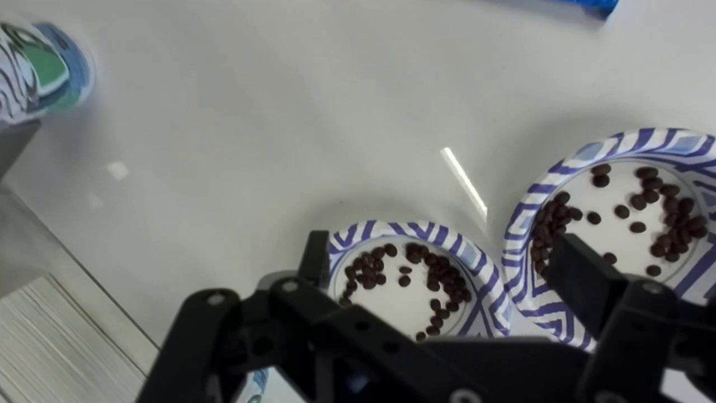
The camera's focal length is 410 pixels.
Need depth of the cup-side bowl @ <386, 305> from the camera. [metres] Depth: 0.316m.
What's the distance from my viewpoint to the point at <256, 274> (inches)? It's roughly 12.8in from the lens.
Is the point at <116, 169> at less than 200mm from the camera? no
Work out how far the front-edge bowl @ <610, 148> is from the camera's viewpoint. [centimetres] Its depth is about 22.4cm.
